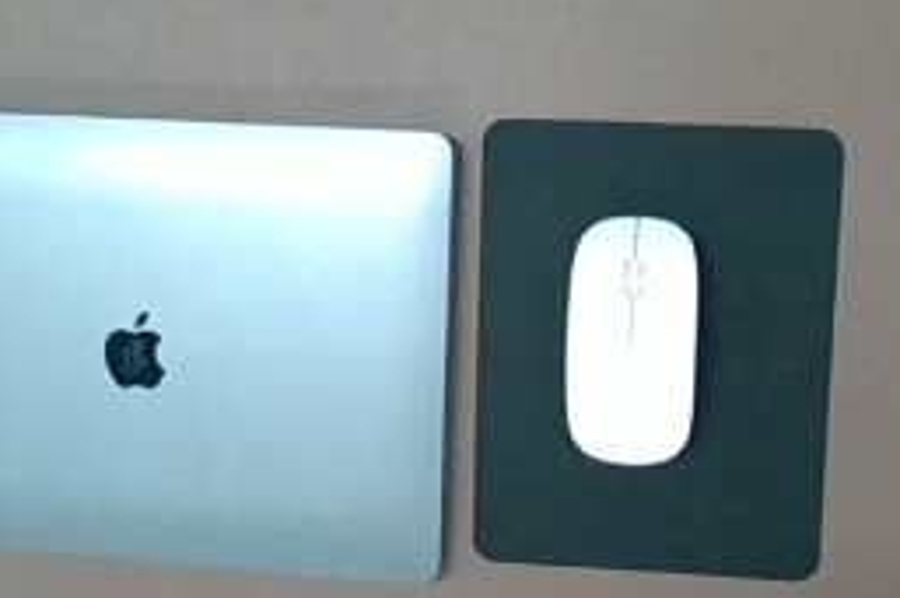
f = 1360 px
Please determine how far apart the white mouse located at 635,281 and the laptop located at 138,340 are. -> 0.238 metres
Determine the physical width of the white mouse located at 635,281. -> 0.058 metres
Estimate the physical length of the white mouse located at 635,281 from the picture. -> 0.112 metres
